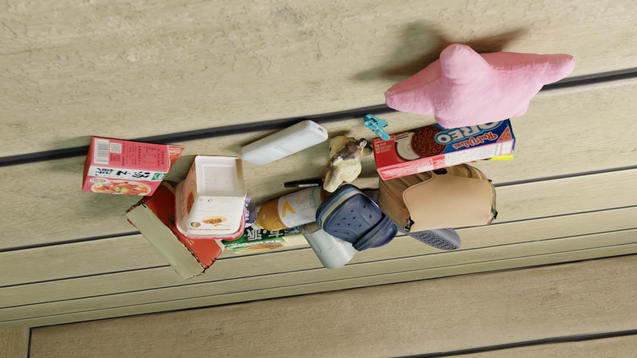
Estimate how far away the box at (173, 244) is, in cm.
81.3
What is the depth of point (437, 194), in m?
0.769
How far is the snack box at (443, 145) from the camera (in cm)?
71.4
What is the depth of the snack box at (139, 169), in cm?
68.0
